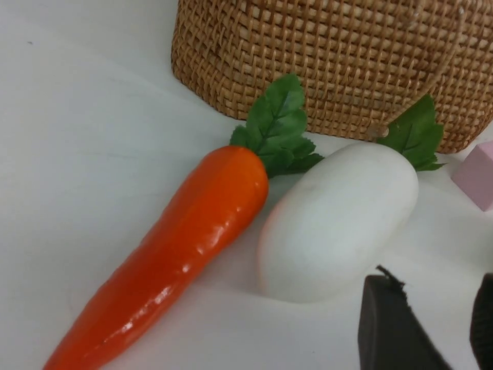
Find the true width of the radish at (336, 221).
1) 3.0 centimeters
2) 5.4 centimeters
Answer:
2
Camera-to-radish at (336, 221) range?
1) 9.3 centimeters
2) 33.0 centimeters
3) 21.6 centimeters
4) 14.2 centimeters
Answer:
3
